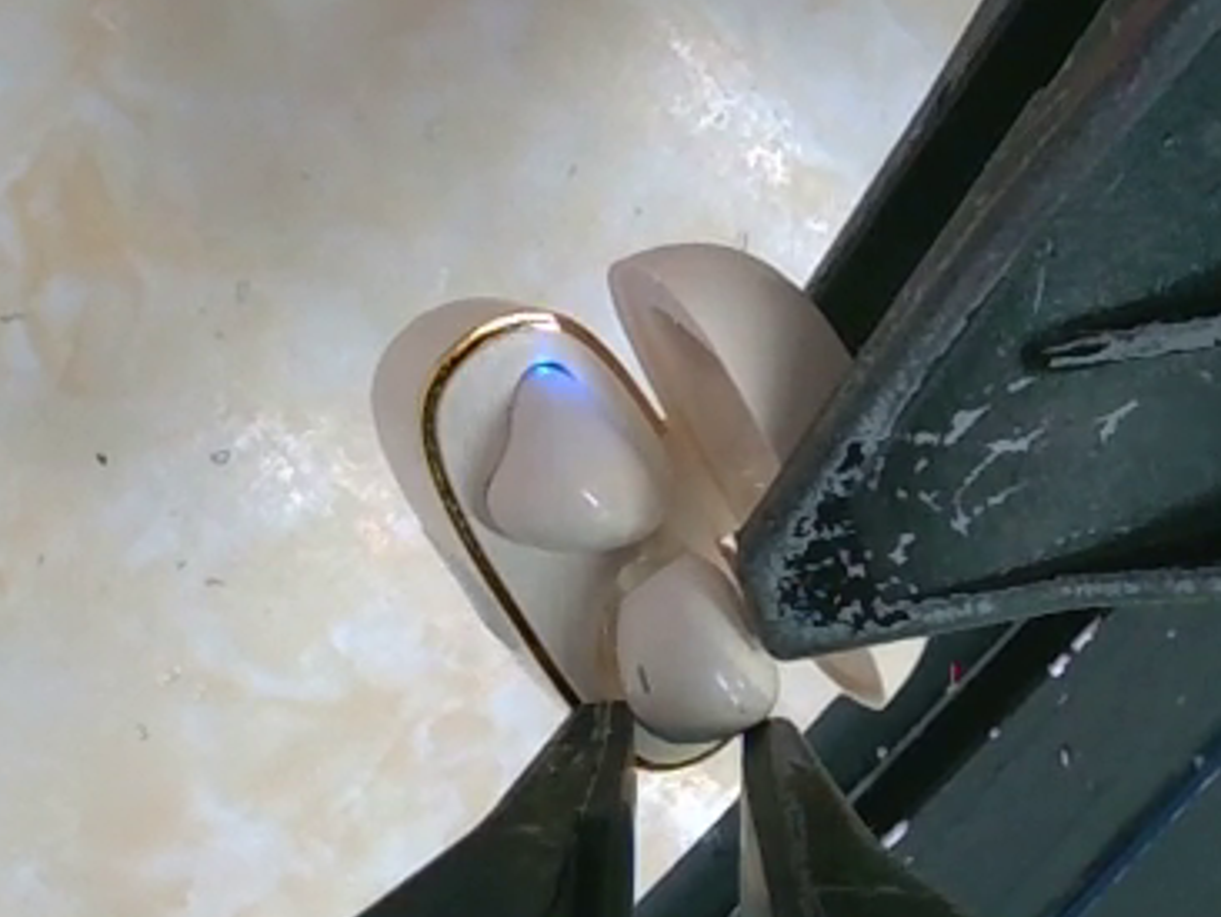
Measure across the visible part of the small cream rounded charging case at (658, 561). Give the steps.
Real span ≈ 4.1 cm
Opposite edges: (598, 336), (709, 752)
Span in the image = √((709 - 598)² + (752 - 336)²) = 431 px
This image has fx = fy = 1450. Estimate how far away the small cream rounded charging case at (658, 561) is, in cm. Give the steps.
Depth = focal length · real span / span in the image = 1450 · 4.1 / 431 = 13.8 cm
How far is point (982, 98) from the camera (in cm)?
13.5
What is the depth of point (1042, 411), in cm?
11.9
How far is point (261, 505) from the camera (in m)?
0.253
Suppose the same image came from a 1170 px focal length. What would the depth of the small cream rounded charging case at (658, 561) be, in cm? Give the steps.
Depth = focal length · real span / span in the image = 1170 · 4.1 / 431 = 11.1 cm
